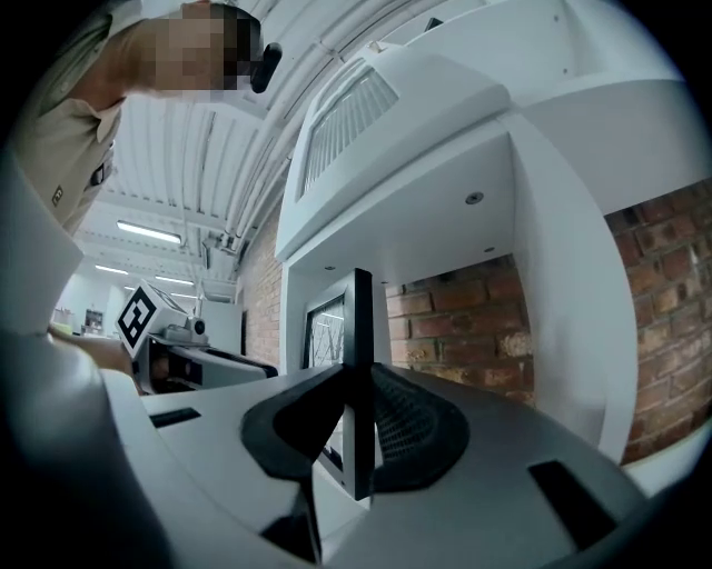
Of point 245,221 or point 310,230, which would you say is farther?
point 245,221

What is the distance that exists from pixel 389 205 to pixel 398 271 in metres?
0.156

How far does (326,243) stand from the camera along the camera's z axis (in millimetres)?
172

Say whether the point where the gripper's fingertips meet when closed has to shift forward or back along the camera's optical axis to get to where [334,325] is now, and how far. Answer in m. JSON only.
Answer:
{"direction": "forward", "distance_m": 0.024}

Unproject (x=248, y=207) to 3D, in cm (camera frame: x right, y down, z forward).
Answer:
(-123.8, -86.0, 162.8)

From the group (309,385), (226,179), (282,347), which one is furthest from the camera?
(226,179)

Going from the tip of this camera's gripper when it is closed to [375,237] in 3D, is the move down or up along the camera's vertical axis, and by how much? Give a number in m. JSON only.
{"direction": "up", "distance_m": 0.099}

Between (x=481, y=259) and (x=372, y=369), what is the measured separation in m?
0.244

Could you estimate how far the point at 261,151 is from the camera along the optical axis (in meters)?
1.118

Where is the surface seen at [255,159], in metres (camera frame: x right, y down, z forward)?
(-0.870, -1.054, 1.113)

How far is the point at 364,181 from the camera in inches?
4.75

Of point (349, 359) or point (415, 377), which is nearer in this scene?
point (415, 377)

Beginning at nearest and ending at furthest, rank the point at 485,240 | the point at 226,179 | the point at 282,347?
the point at 485,240
the point at 282,347
the point at 226,179

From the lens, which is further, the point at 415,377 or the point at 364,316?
the point at 364,316

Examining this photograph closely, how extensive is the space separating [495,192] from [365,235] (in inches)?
4.66

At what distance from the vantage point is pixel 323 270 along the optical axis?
0.241 meters

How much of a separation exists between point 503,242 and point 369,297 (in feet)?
0.666

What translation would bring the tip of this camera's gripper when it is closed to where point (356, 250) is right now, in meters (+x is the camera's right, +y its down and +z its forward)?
(0.006, -0.090, 0.083)

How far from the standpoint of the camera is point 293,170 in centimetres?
27.1

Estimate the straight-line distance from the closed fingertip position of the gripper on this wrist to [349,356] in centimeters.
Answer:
0.4

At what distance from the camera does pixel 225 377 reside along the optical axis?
0.386 ft

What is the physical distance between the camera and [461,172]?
0.086 meters

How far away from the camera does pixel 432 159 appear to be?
3.49 inches

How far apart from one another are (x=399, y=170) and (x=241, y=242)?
295.7 centimetres

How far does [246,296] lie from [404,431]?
2520 mm

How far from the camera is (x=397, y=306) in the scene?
444mm

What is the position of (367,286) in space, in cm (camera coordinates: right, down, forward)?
(0.7, 0.3, 11.9)
